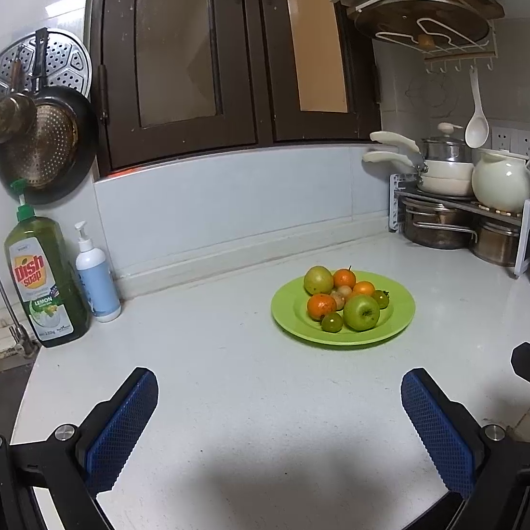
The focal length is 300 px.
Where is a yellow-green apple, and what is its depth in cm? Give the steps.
Location: (318, 279)
Edges: (303, 282), (333, 278)
Size in the image = √((333 - 303)² + (282 - 278)²) = 30 px
True size ≈ 4.8 cm
Distance = focal length · true size / size in the image = 300 · 4.8 / 30 = 48.0 cm
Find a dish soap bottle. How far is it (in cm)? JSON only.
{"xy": [45, 279], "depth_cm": 36.8}
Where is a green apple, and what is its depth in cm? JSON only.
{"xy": [361, 311], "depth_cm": 37.4}
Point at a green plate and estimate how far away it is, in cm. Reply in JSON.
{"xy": [399, 315], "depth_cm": 40.1}
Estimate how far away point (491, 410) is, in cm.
23.7
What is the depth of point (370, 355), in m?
0.35
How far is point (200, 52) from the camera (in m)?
0.51
